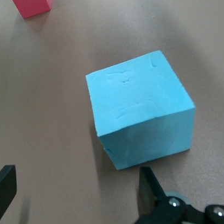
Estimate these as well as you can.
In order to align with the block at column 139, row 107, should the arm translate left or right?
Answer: For the block at column 139, row 107, it's right.
